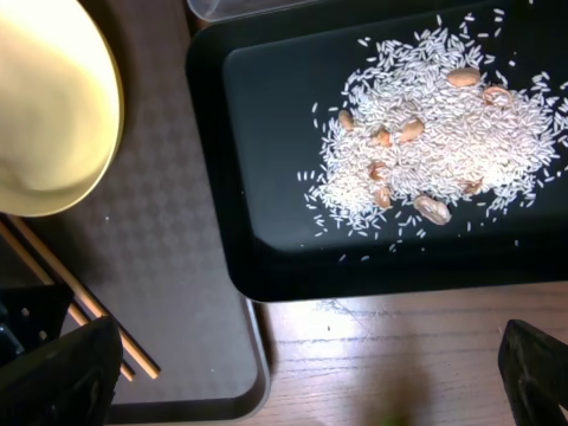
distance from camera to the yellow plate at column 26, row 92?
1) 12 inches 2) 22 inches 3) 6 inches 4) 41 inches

1

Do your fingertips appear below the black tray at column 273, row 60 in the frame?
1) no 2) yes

2

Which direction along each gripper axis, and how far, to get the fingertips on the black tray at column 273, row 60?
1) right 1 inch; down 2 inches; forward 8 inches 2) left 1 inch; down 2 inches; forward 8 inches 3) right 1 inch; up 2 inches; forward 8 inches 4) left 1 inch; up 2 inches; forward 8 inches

4

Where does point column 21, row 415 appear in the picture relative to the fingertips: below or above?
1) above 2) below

2

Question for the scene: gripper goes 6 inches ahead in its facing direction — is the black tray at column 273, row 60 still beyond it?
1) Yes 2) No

1

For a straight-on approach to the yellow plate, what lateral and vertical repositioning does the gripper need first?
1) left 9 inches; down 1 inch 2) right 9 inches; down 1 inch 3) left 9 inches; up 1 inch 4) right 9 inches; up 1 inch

3

